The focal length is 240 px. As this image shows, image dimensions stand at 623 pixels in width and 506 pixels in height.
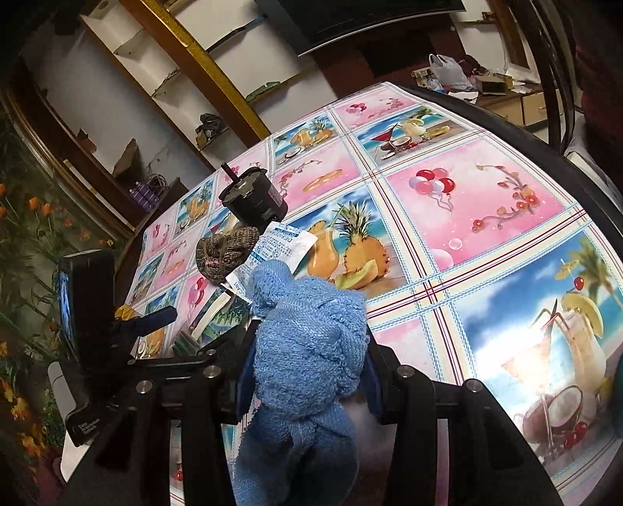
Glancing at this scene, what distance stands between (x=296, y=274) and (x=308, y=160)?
208 mm

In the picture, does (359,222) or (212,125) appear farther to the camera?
(212,125)

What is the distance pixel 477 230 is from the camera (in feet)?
0.437

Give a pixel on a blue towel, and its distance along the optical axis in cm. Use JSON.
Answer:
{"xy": [308, 331], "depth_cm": 9.5}

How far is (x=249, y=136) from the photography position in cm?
129.2

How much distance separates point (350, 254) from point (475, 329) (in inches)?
4.24

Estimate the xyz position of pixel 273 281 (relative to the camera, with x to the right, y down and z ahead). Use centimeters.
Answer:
(-2.0, 1.0, 13.3)

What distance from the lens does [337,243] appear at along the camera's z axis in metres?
0.199

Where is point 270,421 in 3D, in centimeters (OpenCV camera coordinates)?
(-1.6, 6.8, 8.6)

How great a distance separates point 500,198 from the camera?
13.3 centimetres

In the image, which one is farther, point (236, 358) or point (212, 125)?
point (212, 125)

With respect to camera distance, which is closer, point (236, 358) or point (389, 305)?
point (236, 358)

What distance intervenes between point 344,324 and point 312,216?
0.160 meters

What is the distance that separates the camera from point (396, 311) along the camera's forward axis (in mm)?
137

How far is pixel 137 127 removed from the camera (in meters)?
1.180

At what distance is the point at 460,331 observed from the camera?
108mm

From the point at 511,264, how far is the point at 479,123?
0.640ft

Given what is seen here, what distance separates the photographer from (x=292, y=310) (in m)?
0.106
